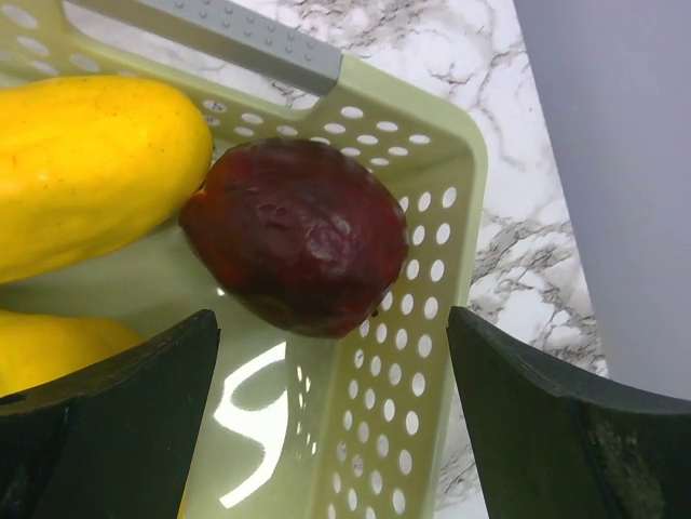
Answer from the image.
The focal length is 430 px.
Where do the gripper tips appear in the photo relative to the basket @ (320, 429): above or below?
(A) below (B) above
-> B
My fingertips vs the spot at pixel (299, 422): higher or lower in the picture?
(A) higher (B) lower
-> A
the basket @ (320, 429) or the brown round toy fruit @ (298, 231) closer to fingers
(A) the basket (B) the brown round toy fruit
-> B
